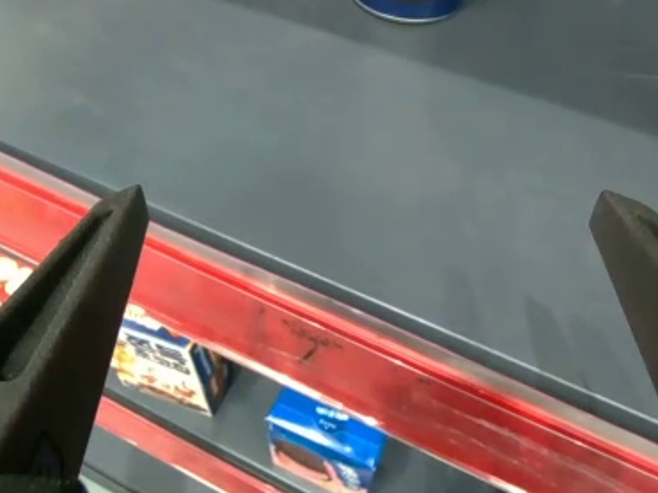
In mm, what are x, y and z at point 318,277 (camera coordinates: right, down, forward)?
(-4, 13, 241)

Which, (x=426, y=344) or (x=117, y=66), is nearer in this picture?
(x=426, y=344)

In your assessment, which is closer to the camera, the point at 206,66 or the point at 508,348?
the point at 508,348

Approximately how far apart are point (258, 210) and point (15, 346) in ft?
0.57

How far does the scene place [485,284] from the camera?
0.24 metres

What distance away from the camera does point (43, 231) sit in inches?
11.14

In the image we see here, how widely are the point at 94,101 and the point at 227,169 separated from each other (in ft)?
0.26

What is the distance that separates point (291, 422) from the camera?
48.3cm

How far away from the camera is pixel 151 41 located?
31.4 centimetres

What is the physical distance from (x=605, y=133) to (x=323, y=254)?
162mm

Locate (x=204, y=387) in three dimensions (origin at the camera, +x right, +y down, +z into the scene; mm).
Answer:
(-117, 133, 559)

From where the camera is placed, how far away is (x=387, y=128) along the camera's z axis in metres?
0.29

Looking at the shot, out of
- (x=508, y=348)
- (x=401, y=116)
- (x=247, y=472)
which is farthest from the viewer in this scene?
(x=247, y=472)

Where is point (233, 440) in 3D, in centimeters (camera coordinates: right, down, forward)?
(-9.4, 19.0, 58.3)

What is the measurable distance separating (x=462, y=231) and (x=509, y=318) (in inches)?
1.73

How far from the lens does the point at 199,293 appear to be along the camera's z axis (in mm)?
264

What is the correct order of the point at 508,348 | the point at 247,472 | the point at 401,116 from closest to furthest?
the point at 508,348 → the point at 401,116 → the point at 247,472

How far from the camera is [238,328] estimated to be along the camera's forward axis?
0.869ft

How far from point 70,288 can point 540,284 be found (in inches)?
7.82

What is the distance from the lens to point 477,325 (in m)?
0.23

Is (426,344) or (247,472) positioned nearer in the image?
(426,344)

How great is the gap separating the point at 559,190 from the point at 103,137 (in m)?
0.21

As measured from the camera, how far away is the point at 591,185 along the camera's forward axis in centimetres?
27.6
